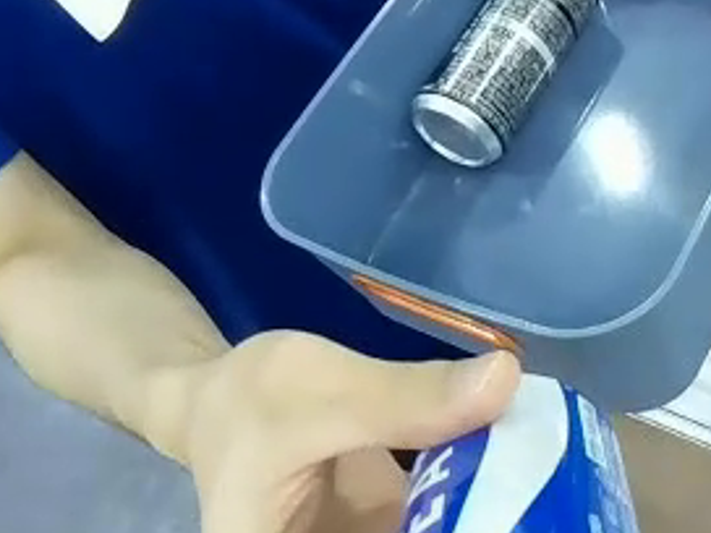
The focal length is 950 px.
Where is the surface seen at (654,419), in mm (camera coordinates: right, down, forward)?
(197, 101, 598)

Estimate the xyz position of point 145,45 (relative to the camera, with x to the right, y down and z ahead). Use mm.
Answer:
(-111, -114, 476)

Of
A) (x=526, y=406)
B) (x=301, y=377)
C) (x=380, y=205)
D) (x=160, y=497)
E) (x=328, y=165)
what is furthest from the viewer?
(x=160, y=497)

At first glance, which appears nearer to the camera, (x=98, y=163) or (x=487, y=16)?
(x=487, y=16)

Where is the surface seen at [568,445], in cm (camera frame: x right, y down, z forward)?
(4.1, 3.5, 17.9)

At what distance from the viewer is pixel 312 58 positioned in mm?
548

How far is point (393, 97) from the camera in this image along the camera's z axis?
0.465m

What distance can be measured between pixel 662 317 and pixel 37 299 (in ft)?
0.913

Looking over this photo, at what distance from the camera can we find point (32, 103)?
17.97 inches

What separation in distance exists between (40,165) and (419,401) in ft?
1.079

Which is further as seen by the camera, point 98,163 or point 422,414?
point 98,163

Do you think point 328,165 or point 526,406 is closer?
point 526,406

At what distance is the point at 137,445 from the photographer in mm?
1931

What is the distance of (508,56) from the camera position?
444 mm

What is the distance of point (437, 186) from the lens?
48.8 centimetres

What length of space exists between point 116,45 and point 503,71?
0.195 meters

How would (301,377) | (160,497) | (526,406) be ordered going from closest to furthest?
(526,406) → (301,377) → (160,497)

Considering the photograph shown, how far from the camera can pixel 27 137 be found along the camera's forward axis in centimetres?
46.8

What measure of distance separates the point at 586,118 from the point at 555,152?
2.5cm

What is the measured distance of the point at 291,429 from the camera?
243 millimetres

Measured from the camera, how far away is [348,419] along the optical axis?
232 millimetres

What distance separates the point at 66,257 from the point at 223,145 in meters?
0.129

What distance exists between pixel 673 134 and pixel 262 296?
10.78 inches
